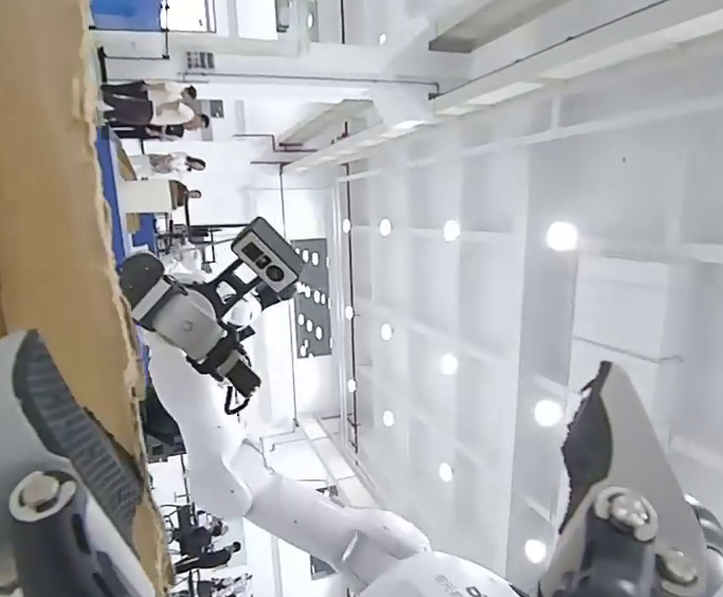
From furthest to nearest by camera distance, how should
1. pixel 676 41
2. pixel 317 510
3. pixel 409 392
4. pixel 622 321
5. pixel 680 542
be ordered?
pixel 409 392 → pixel 622 321 → pixel 676 41 → pixel 317 510 → pixel 680 542

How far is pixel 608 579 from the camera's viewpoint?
68 millimetres

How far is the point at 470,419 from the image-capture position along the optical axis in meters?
6.60

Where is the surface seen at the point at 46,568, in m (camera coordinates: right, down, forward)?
(-0.043, 0.037, 0.063)

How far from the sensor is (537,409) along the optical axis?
5.77 metres

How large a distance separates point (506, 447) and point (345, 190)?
16.306 ft

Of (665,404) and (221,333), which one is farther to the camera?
(665,404)

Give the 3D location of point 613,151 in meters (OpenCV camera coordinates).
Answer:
(2.389, -1.388, 4.986)

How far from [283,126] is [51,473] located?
868.8cm

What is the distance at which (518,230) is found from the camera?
567.7 centimetres

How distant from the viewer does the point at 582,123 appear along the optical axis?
17.165ft

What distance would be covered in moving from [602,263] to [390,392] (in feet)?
13.19

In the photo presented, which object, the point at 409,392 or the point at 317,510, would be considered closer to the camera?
the point at 317,510

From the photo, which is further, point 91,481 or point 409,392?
point 409,392

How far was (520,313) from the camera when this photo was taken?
5689 mm

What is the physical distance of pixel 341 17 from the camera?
7414 mm

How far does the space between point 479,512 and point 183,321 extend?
7008 millimetres

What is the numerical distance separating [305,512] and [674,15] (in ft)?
15.45

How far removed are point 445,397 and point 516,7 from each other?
15.202 ft

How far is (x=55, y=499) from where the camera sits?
2.83 inches

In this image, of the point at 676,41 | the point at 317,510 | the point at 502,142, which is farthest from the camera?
the point at 502,142

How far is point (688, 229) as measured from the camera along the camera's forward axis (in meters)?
4.40

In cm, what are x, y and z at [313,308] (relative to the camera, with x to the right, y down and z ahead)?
(-79.5, 17.5, 849.8)
